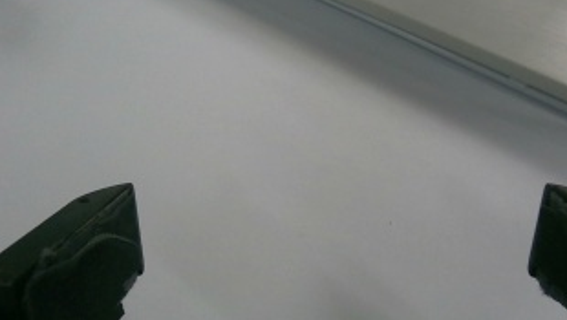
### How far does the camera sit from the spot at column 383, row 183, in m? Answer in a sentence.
The distance between the lens and the spot at column 383, row 183 is 0.184 m.

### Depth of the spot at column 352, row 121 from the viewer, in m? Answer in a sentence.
The range from the camera to the spot at column 352, row 121 is 0.206 m.

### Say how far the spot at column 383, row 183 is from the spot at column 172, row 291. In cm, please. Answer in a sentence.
Measured in 3D, the distance from the spot at column 383, row 183 to the spot at column 172, row 291 is 10.4 cm.

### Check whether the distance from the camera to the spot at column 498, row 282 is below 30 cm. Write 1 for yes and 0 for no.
1

